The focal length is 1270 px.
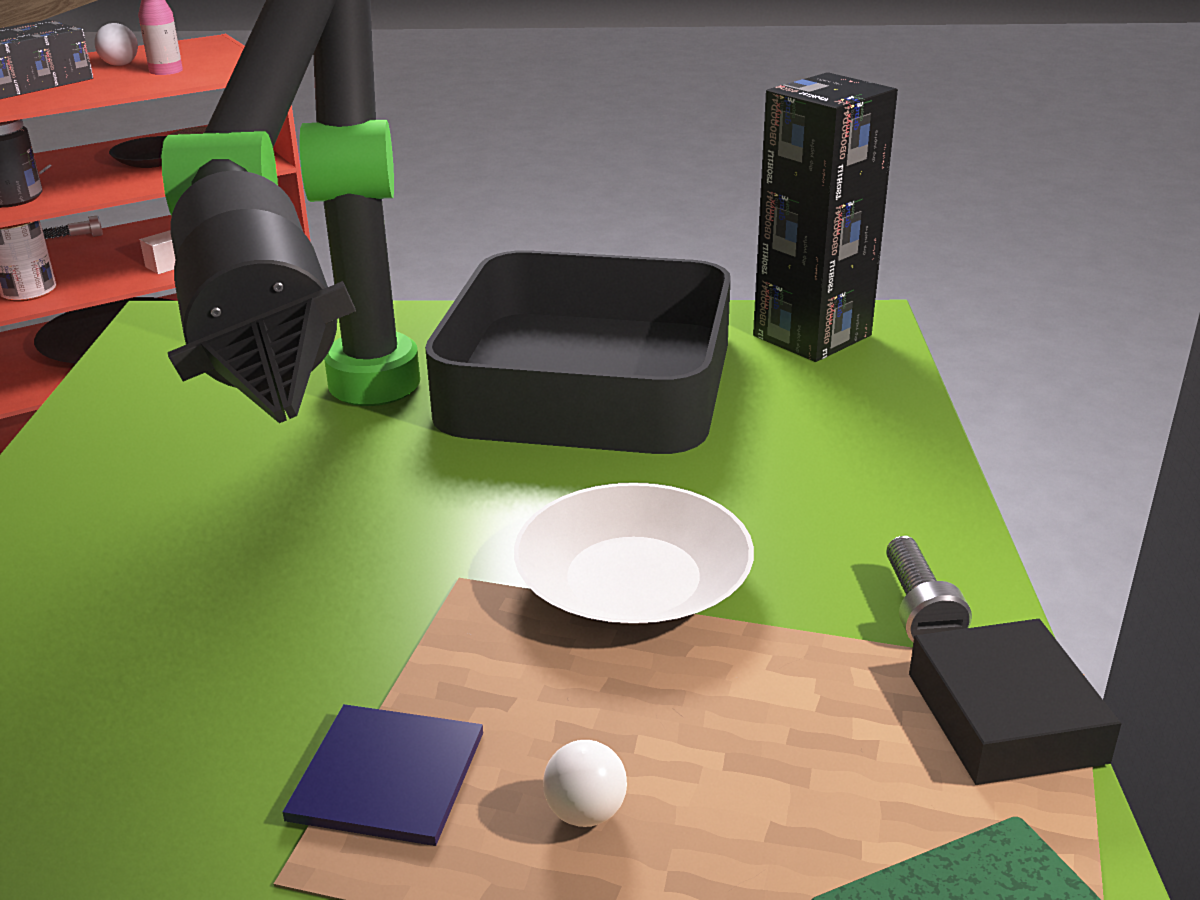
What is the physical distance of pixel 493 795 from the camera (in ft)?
2.086

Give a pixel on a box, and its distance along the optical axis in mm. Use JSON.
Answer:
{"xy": [1012, 701], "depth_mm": 647}

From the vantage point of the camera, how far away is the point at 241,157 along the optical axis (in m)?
0.785

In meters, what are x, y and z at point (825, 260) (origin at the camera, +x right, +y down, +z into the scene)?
(0.177, -0.149, 0.996)

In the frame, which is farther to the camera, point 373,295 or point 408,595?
point 373,295

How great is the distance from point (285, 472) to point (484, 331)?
252 millimetres

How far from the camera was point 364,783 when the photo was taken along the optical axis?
25.01 inches

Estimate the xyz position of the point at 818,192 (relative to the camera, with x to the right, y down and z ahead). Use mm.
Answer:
(168, -198, 975)

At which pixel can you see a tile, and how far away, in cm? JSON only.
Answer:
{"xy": [385, 774], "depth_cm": 64.0}

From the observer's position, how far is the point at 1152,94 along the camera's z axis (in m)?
3.958

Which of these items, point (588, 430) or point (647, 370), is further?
point (647, 370)

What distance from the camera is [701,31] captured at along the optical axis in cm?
477.1

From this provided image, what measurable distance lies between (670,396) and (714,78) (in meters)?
3.521

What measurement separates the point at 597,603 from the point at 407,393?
0.309 metres

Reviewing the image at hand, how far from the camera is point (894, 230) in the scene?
3001 mm

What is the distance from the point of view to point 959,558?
806 millimetres

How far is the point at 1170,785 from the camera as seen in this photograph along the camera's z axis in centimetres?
122.0

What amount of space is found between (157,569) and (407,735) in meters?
0.243

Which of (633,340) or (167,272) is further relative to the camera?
(167,272)
